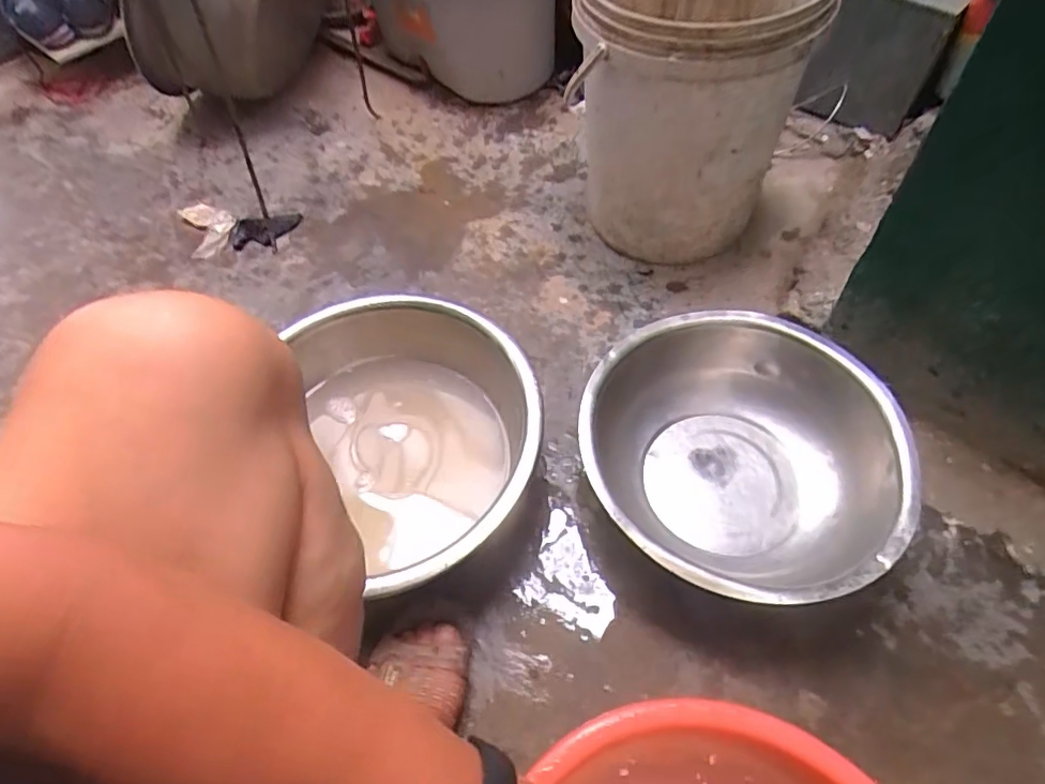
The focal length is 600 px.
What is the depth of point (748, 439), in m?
0.618
